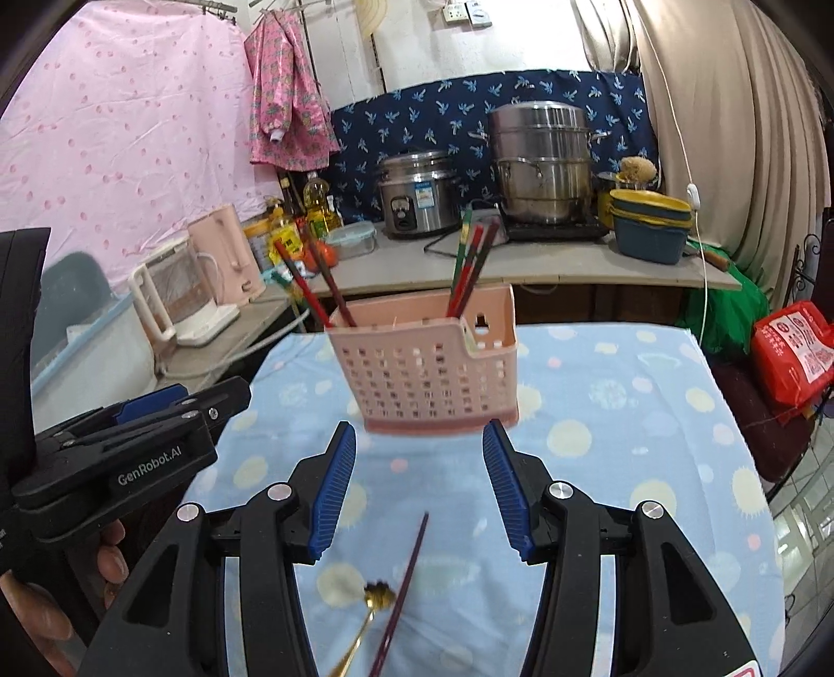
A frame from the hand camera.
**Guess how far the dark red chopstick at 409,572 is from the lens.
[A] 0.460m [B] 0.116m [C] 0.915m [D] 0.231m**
[D]

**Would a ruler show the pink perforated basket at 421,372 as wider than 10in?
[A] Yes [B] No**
[B]

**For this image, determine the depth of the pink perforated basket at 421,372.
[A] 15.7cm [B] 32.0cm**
[B]

